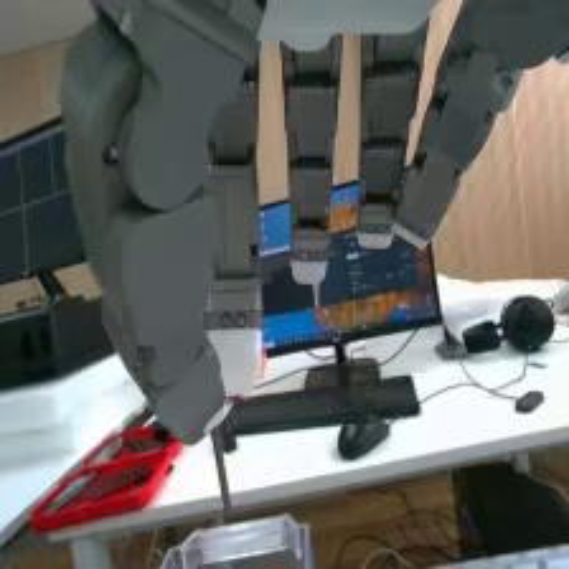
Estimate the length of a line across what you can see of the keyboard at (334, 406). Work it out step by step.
Real size: about 41.4 cm
Opposite edges: (229, 421), (415, 395)
Apparent size = sqrt((415 - 229)^2 + (421 - 395)^2) = 188 px
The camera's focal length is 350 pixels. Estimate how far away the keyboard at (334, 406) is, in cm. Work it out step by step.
Depth = focal length * real size / apparent size = 350 * 41.4 / 188 = 77.1 cm
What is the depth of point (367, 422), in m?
0.614
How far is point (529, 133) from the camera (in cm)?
241.1
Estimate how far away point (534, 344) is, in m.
0.832
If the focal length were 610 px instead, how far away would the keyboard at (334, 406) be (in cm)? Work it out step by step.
Depth = focal length * real size / apparent size = 610 * 41.4 / 188 = 134.3 cm
